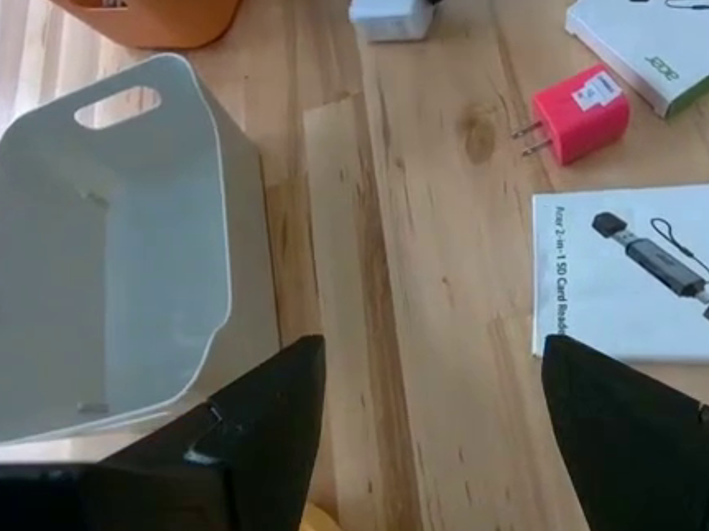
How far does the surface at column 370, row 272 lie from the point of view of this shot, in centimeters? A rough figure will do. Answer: approximately 31 cm
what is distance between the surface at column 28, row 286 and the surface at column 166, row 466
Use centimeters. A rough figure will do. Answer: approximately 31 cm
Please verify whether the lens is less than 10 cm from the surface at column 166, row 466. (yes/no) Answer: yes
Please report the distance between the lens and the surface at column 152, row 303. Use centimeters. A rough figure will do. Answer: approximately 36 cm
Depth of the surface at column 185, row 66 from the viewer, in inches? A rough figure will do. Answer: approximately 12 in
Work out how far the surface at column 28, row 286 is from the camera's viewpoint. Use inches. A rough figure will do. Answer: approximately 13 in
